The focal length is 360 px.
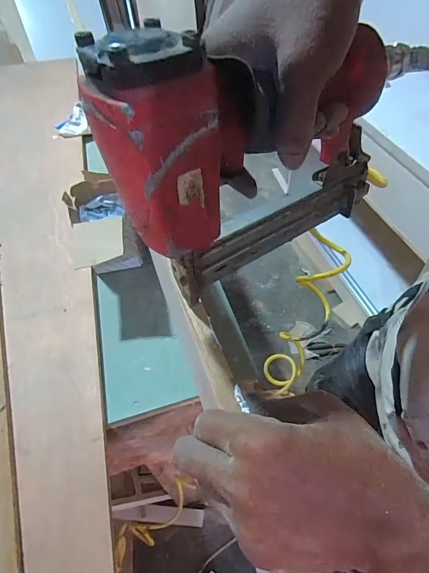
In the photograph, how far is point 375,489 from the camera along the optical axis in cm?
15.3

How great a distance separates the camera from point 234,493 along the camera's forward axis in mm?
154

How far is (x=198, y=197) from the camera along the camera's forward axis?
0.705 ft

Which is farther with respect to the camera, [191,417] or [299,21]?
[191,417]

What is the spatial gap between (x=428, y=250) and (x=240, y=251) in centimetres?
103.5

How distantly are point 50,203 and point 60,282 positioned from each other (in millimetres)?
256

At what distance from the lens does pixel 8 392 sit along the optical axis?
21.26 inches

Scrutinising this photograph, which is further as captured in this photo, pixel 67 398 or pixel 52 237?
pixel 52 237

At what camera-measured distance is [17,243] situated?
799mm

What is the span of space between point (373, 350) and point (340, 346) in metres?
1.004

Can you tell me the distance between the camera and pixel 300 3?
197mm

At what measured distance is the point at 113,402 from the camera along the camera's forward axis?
540 mm

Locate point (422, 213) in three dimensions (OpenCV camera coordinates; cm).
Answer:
(64.6, -20.9, 108.1)

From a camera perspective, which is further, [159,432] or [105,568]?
[159,432]

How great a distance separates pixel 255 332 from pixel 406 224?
754 millimetres

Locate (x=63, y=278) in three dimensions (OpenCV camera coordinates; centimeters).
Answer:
(-28.1, -0.2, 71.5)

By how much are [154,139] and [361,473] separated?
0.187m

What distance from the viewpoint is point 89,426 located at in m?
0.499

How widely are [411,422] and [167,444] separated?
0.461m

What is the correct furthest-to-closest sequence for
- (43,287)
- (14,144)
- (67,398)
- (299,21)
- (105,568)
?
(14,144)
(43,287)
(67,398)
(105,568)
(299,21)

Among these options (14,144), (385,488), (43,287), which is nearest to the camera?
(385,488)

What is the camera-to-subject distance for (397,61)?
28.2 cm

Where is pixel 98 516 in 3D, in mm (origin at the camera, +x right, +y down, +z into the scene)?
(-144, 294, 424)
